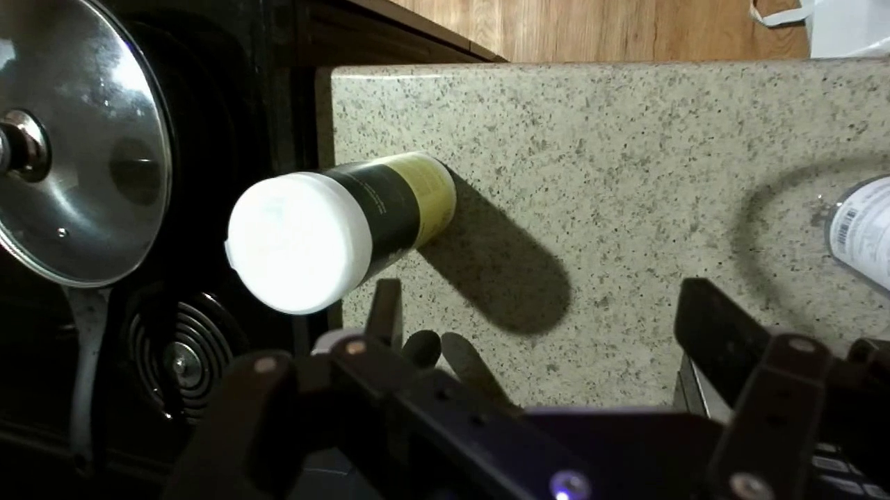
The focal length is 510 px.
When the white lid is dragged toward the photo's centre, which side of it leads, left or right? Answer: right
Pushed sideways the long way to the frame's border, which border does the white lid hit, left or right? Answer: right
